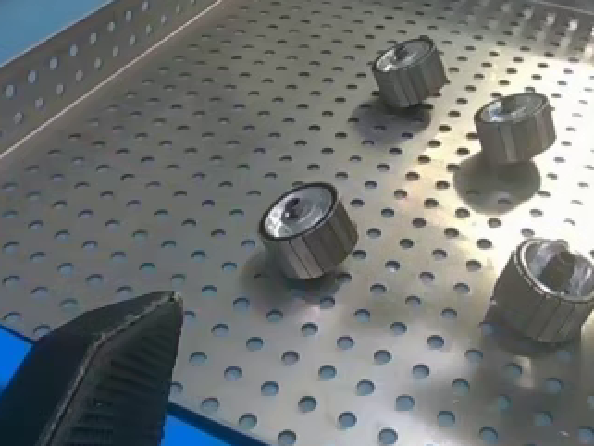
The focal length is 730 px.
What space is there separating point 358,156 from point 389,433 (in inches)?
6.15

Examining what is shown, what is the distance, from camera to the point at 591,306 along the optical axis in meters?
0.257

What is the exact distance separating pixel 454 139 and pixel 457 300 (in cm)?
11.2

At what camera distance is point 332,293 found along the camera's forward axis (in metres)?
0.292

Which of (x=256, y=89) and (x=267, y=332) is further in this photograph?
(x=256, y=89)

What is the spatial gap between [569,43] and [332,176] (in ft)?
0.656

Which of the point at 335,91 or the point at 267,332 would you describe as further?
the point at 335,91

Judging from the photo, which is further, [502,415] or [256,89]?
[256,89]

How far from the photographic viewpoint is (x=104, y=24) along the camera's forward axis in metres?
0.409

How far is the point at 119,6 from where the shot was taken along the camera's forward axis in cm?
41.5

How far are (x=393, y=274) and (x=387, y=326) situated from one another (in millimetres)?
28

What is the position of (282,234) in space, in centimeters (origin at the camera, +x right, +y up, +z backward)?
(-0.5, -0.5, -28.5)

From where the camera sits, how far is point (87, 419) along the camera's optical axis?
72mm

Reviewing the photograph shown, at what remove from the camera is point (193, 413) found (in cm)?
21.2

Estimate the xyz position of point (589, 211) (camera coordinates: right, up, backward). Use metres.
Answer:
(0.133, 0.005, -0.324)

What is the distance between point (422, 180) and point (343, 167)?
0.039m

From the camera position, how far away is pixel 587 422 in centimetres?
24.0

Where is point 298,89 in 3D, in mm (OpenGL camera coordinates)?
(2, 73, -406)

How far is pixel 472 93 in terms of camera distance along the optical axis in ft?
1.320

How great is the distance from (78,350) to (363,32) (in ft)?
1.327

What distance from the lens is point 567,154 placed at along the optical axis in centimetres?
35.7

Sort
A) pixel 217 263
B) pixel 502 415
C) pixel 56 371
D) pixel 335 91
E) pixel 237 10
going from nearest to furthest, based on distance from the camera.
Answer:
pixel 56 371
pixel 502 415
pixel 217 263
pixel 335 91
pixel 237 10

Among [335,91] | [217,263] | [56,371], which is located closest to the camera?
[56,371]
